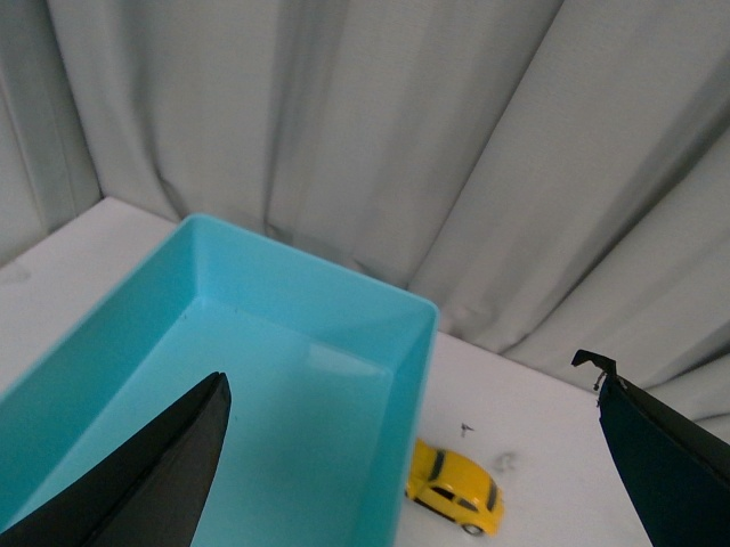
Query: Measure the sideways offset of the turquoise bin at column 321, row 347 from the jaws. (in centimetres) Tell me briefly.
Result: About 5.3cm left.
Query: Question for the scene: gripper goes 58cm ahead in its facing direction — is the turquoise bin still beyond it? Yes or no?
Result: No
